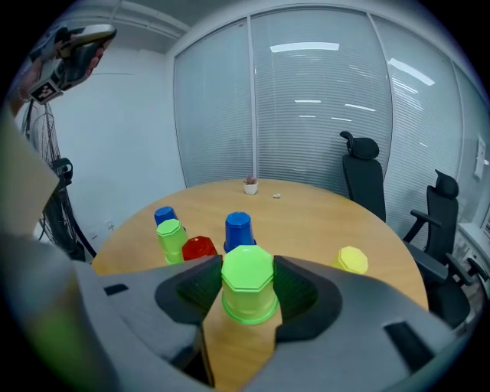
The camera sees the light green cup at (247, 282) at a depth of 9cm.
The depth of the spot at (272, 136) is 85cm.
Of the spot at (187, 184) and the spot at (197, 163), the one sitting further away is the spot at (187, 184).
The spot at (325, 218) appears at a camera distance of 32cm.
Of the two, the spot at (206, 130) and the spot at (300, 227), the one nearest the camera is the spot at (300, 227).
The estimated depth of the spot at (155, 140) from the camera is 116cm.
